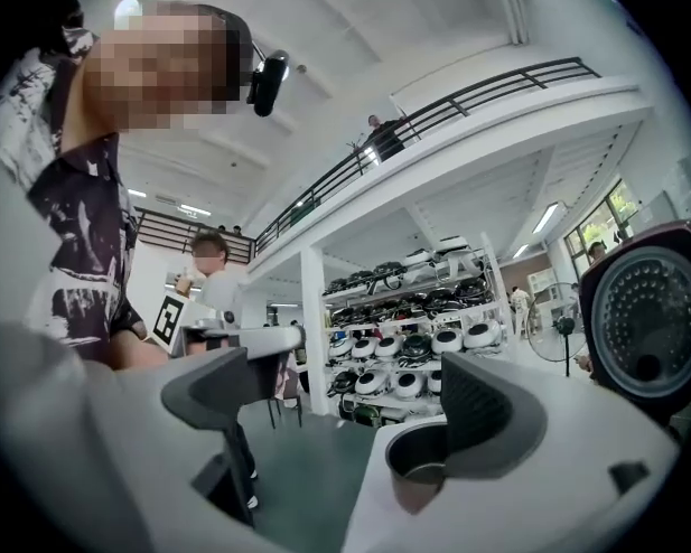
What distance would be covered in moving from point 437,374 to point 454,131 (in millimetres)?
2348

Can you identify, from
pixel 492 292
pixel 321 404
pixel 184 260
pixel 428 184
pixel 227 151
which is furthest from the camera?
pixel 227 151

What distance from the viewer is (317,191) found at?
288.7 cm

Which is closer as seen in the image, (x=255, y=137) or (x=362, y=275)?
(x=362, y=275)

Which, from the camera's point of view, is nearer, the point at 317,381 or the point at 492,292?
the point at 492,292

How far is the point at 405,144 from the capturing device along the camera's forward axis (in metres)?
2.00

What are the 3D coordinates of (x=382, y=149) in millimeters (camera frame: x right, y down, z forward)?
(553, -1862, 2103)

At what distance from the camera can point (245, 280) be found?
4017 mm

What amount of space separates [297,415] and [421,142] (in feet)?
11.85

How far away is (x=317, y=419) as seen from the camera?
1783 millimetres

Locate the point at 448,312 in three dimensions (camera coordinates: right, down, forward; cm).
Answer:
(86.5, 30.8, 128.6)

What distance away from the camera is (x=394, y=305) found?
1847 mm

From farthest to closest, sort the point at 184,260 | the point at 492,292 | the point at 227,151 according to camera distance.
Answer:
the point at 227,151 > the point at 184,260 > the point at 492,292

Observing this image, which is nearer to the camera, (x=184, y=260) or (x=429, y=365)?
(x=429, y=365)

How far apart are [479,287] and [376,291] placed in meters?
0.99

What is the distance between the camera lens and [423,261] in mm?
1541

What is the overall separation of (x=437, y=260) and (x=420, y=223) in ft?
3.78

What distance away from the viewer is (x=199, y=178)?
13.635ft

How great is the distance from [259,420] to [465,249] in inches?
118.15

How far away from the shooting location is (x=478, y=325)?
129.1 centimetres

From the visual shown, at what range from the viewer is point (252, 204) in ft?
17.38

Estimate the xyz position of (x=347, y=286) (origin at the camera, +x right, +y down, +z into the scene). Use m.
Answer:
(0.027, 0.116, 2.042)

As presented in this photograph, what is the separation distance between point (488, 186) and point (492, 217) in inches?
40.90
